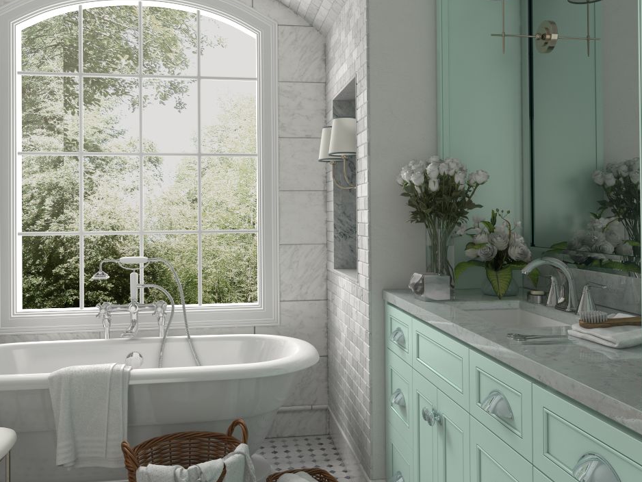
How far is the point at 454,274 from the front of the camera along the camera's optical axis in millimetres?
2799

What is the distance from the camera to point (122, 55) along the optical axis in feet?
28.8

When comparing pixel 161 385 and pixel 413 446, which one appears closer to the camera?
pixel 413 446

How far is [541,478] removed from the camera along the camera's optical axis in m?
1.55

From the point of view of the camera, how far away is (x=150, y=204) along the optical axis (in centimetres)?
892

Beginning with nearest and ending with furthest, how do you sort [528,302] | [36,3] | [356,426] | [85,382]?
[528,302], [85,382], [356,426], [36,3]

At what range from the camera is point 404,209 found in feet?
9.90

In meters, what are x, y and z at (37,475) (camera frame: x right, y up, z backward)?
(-1.41, -1.16, -3.07)

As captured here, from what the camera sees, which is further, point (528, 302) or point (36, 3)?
point (36, 3)

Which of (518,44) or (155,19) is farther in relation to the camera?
(155,19)

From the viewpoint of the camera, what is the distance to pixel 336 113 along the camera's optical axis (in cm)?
388

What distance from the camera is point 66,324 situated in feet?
12.9

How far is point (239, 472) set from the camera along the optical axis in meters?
2.63

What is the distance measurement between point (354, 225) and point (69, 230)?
6186 millimetres

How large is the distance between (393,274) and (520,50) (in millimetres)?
1298

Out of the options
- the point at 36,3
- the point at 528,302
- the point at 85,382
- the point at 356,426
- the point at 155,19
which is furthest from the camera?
the point at 155,19

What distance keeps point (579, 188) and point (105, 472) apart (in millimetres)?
2649

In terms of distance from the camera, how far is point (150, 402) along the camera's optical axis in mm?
3031

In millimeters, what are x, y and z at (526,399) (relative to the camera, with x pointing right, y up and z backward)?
(537, -412, -1611)

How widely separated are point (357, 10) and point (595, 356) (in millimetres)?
2213

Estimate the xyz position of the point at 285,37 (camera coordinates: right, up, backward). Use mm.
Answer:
(-246, 1394, -4086)

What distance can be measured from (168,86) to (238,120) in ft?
3.72

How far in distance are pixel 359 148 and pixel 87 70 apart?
22.7 ft
